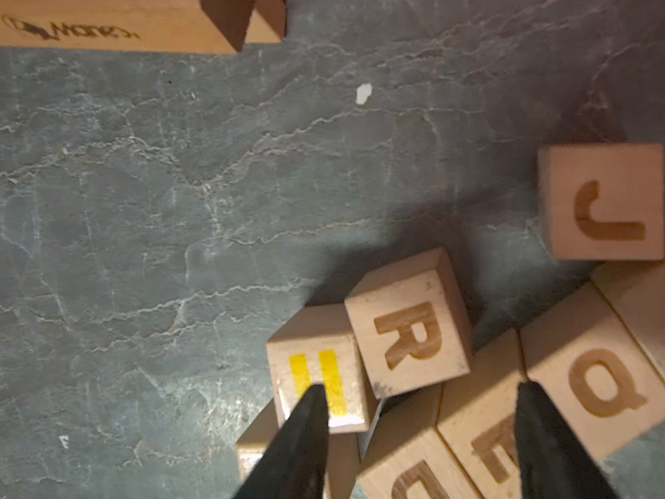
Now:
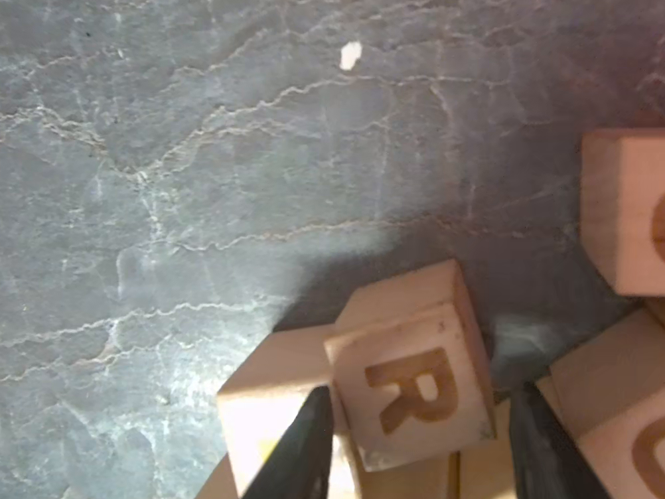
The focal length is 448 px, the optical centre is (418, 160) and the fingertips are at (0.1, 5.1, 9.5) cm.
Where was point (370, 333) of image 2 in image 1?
[378, 293]
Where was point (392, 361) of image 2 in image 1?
[393, 313]
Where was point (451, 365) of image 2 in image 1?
[436, 314]
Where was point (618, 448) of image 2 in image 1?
[559, 375]
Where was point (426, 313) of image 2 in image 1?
[417, 277]
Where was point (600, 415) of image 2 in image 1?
[547, 351]
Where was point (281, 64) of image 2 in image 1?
[312, 101]
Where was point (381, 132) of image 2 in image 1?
[387, 150]
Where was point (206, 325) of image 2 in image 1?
[252, 303]
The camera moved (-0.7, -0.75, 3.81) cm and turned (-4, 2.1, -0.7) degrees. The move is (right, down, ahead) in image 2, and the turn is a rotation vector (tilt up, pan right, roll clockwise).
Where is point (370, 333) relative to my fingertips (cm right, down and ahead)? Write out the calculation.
Same point in image 1: (378, 293)
Lens distortion: small
With the camera's turn undone = (378, 293) rotated by (4, -2.1, 0.7) degrees = (361, 259)
Disparity in y = 259 − 333 = -74 px
Pixels from centre = 259 − 160 = 99 px
Depth = (focal length × move down − pixels from centre × move ahead) ÷ disparity = (448 × (-0.75) − 99 × 3.81) ÷ (-74) = (-336 − 377.19) ÷ (-74) = -713.19 ÷ (-74) = 9.6 cm
Right of the camera ≈ -1.0 cm
Down from the camera ≈ 3.5 cm
From the fingertips = (right, down, depth) − fingertips = (-1.0, 3.5, 9.6) − (0.1, 5.1, 9.5) = (-1.1, -1.6, 0.1) cm
Would the fingertips close on that exact spot? maybe
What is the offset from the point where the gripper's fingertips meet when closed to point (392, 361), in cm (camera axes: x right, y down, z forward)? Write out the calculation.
Same point in image 1: (393, 313)
Lens distortion: small
With the camera's turn undone = (393, 313) rotated by (4, -2.1, 0.7) degrees = (376, 279)
Disparity in y = 279 − 361 = -82 px
Pixels from centre = 279 − 160 = 119 px
Depth = (focal length × move down − pixels from centre × move ahead) ÷ disparity = (448 × (-0.75) − 119 × 3.81) ÷ (-82) = (-336 − 453.39) ÷ (-82) = -789.39 ÷ (-82) = 9.6 cm
Right of the camera ≈ -0.5 cm
Down from the camera ≈ 4.0 cm
From the fingertips = (right, down, depth) − fingertips = (-0.5, 4.0, 9.6) − (0.1, 5.1, 9.5) = (-0.6, -1.1, 0.1) cm
Would the fingertips close on that exact spot? maybe
